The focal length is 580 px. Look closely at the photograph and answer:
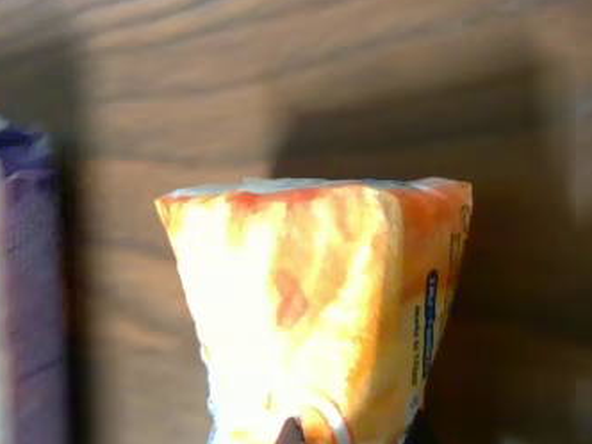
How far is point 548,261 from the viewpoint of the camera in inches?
3.37

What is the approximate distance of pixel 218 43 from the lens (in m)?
0.13

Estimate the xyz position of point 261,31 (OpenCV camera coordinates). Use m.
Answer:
(-0.007, -0.038, 0.119)

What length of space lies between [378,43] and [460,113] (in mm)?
20

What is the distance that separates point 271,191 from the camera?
80 millimetres

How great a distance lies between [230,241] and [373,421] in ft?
0.10

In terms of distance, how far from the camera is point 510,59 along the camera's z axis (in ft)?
0.28

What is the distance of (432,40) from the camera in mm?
95

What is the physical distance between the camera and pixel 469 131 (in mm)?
92

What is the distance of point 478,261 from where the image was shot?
9.3 centimetres

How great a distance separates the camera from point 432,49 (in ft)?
0.31

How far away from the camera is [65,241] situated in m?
0.18

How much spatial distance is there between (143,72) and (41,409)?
10.1 centimetres

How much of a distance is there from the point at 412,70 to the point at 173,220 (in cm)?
4.7

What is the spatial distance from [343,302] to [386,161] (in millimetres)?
40

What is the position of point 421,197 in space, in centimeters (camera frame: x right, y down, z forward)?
(1.6, -0.3, 7.1)

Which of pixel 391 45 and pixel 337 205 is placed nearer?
pixel 337 205

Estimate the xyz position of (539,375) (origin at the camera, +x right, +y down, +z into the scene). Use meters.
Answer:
(0.039, 0.024, 0.088)

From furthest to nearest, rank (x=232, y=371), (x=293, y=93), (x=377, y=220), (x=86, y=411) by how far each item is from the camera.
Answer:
(x=86, y=411)
(x=293, y=93)
(x=232, y=371)
(x=377, y=220)

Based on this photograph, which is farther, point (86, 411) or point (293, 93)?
point (86, 411)

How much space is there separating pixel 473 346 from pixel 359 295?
0.04 m

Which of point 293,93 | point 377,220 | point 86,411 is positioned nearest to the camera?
point 377,220

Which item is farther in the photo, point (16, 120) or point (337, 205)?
point (16, 120)
